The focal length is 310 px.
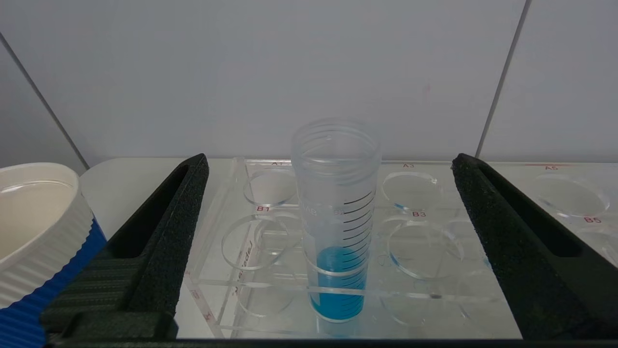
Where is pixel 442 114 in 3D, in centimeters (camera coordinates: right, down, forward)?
(12.2, -5.1, 27.8)

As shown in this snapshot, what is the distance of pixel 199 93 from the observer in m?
0.283

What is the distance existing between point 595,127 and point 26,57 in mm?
515

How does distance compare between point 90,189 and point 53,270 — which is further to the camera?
point 90,189

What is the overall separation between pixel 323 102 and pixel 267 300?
0.556 ft

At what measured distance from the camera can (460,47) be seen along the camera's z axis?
9.43 inches

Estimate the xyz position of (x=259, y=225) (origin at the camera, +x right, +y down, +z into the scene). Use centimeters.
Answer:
(-3.7, 4.3, 24.6)

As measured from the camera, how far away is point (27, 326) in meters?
0.150

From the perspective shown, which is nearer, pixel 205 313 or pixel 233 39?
pixel 205 313

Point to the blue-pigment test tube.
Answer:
(336, 217)

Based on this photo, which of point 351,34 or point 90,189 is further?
point 90,189

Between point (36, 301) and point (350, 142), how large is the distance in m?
0.246

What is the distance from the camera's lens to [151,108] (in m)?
0.300

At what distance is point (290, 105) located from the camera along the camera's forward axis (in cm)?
28.3

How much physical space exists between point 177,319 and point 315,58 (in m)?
0.218

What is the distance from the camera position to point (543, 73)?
0.248m

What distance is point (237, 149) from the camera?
0.322 m

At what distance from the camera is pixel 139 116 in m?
0.307
